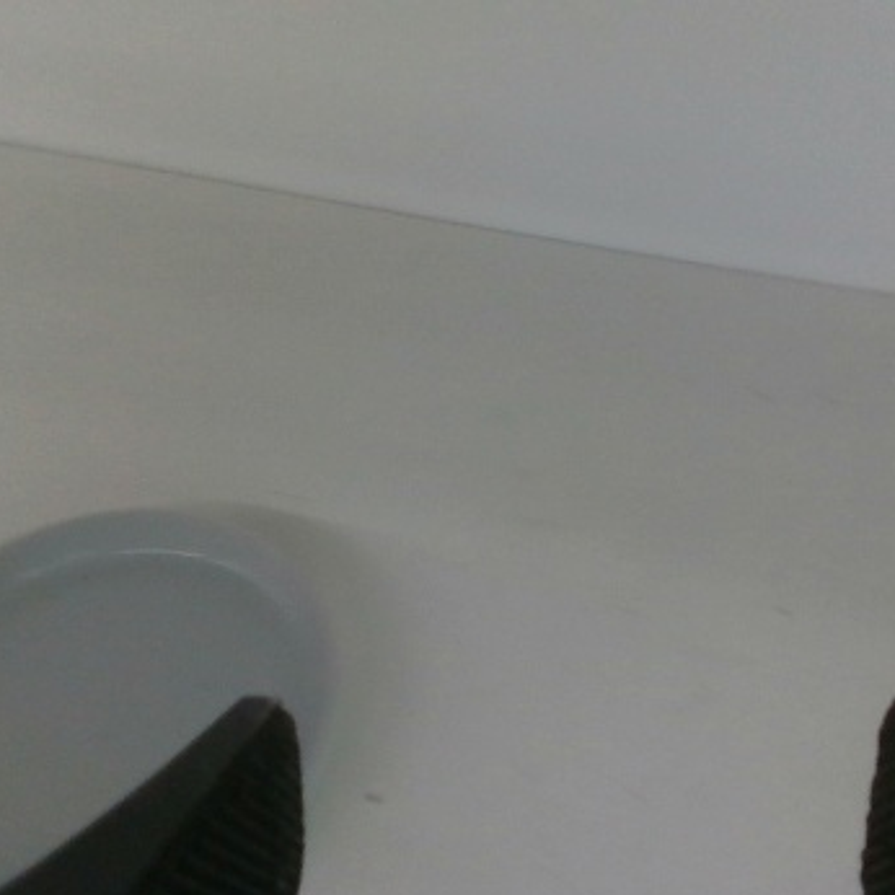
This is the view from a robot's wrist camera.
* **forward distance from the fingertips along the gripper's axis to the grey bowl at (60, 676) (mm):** 325
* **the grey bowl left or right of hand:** left
